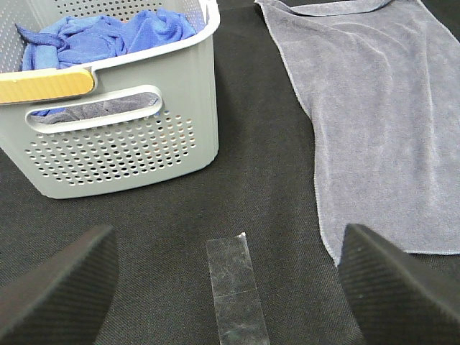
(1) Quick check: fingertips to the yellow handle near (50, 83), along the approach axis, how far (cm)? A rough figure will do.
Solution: Approximately 19 centimetres.
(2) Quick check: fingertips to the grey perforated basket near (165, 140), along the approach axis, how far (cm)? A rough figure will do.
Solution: Approximately 27 centimetres.
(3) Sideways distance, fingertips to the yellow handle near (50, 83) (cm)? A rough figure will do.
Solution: Approximately 14 centimetres to the left.
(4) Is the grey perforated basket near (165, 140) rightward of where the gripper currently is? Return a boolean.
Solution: False
